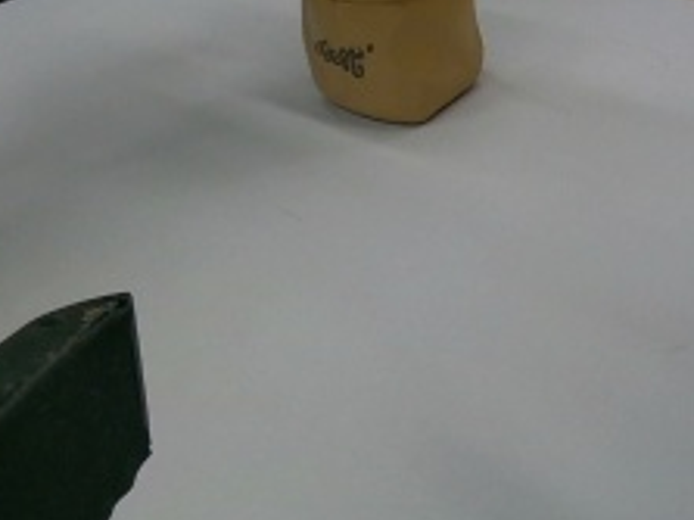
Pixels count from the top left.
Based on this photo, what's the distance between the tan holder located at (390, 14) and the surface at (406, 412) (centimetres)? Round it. It comes to 17 centimetres.
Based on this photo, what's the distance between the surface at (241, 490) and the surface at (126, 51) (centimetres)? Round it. It comes to 35 centimetres.
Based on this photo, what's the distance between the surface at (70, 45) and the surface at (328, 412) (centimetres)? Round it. It comes to 38 centimetres.
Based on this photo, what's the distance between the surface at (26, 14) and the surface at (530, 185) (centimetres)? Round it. It comes to 46 centimetres.
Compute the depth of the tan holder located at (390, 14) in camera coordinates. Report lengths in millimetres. 274 millimetres from the camera.
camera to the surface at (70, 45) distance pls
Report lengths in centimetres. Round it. Looks like 48 centimetres.
